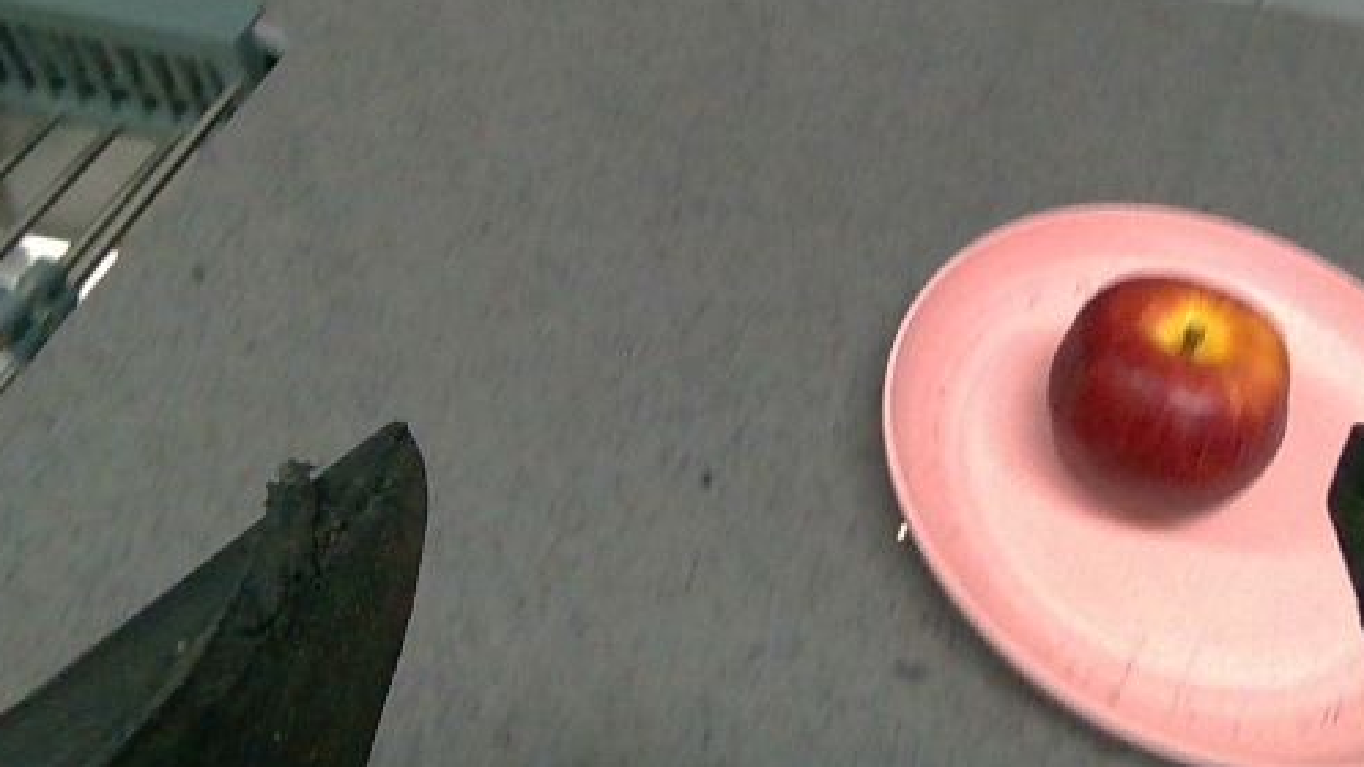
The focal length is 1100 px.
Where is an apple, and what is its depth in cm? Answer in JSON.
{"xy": [1168, 371], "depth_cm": 34.0}
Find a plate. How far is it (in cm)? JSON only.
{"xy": [1198, 631], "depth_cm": 36.0}
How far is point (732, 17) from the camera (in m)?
0.594
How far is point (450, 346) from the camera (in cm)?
42.9
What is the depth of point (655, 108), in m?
0.536
